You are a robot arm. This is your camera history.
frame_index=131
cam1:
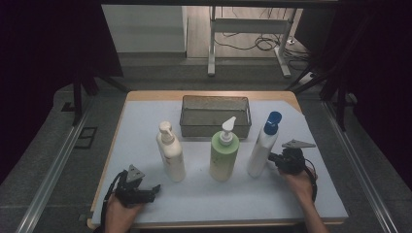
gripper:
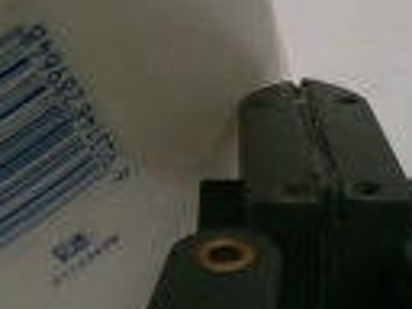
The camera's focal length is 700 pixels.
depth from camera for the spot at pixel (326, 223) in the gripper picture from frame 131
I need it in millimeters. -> Roughly 78 mm
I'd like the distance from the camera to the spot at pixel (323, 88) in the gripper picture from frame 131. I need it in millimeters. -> Roughly 106 mm
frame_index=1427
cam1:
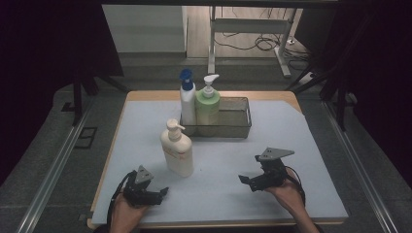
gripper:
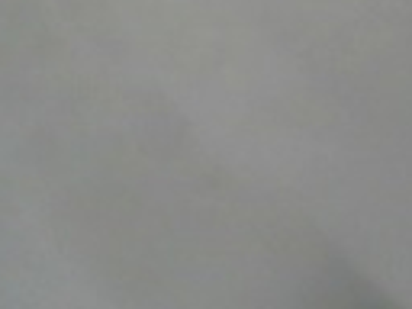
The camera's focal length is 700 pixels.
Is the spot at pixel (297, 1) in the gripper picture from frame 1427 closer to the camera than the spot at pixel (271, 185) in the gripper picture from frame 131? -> No
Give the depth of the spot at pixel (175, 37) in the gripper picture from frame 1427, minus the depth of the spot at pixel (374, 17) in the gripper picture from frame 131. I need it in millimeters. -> 48 mm
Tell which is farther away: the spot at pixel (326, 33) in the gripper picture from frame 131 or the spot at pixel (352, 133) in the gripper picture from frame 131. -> The spot at pixel (326, 33) in the gripper picture from frame 131
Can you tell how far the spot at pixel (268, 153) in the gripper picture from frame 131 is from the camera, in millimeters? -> Roughly 86 mm
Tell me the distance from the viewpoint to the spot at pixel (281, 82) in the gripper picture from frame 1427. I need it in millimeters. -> Roughly 185 mm
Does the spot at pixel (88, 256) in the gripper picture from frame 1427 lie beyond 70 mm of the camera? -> Yes
